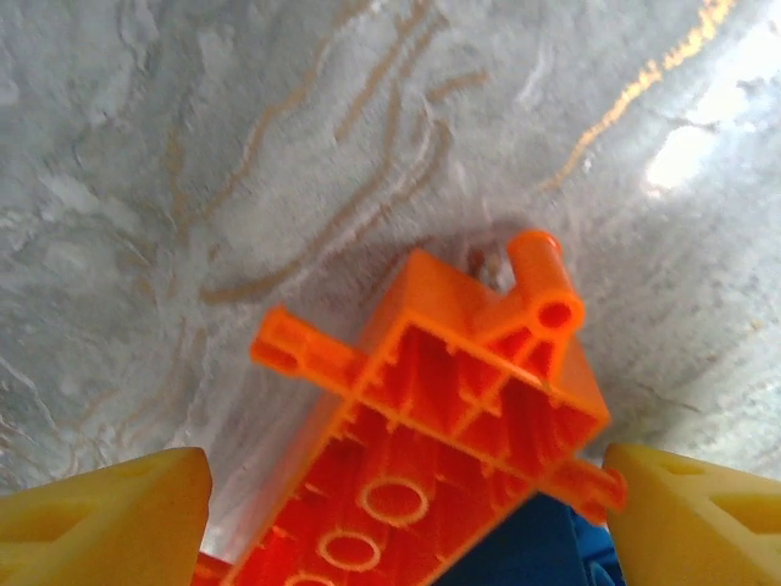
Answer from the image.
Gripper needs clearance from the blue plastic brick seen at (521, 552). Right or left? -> left
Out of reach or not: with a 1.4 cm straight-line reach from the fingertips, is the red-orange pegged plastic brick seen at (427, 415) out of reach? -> Yes.
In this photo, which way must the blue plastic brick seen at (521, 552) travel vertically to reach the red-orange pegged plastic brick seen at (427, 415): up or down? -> up
